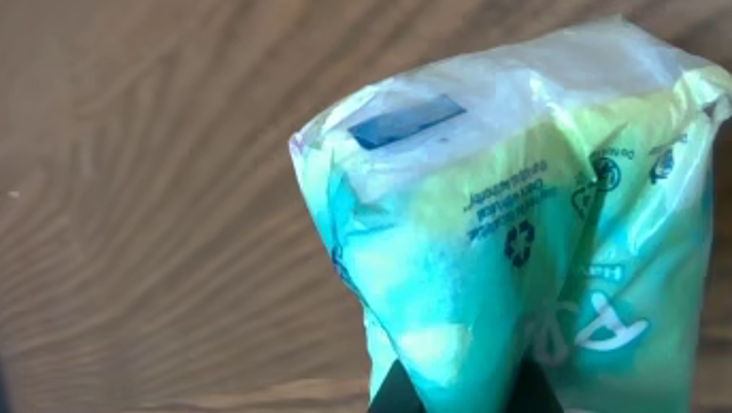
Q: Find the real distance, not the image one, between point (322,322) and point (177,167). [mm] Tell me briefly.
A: The real-world distance between point (322,322) and point (177,167) is approximately 87 mm.
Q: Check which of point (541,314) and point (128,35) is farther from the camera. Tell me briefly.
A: From the camera's viewpoint, the farther of point (541,314) and point (128,35) is point (128,35).
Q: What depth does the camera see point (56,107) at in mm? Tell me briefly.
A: The camera is separated from point (56,107) by 330 mm.
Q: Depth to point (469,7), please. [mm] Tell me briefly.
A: In this image, the depth of point (469,7) is roughly 153 mm.
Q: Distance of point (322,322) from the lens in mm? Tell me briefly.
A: The range from the camera to point (322,322) is 216 mm.
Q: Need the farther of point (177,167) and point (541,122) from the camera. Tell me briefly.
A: Of the two, point (177,167) and point (541,122), the farther is point (177,167).
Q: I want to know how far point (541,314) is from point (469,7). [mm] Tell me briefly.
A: Measured point to point, point (541,314) and point (469,7) are 89 mm apart.
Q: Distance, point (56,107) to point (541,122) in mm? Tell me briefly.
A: The distance from point (56,107) to point (541,122) is 299 mm.
